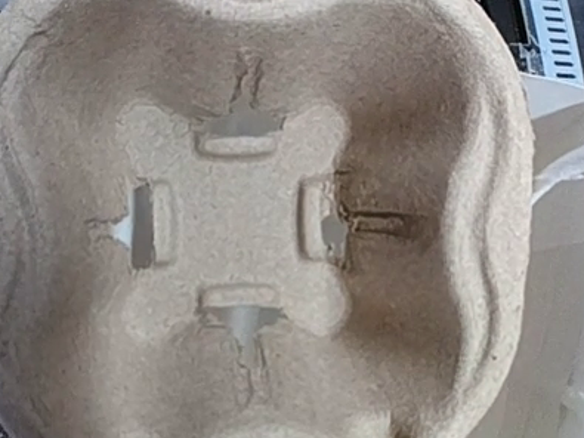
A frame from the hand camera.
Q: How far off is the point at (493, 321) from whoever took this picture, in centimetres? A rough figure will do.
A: The camera is 9 centimetres from the point at (493, 321).
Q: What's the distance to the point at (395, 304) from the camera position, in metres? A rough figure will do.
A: Estimated at 0.11 metres.
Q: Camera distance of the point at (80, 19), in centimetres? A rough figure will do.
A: The camera is 8 centimetres from the point at (80, 19).
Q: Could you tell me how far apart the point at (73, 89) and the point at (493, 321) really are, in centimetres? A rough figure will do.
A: Best guess: 9 centimetres.
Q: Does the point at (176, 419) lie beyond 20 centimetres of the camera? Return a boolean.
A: false
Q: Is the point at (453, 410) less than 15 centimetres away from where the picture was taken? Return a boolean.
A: true
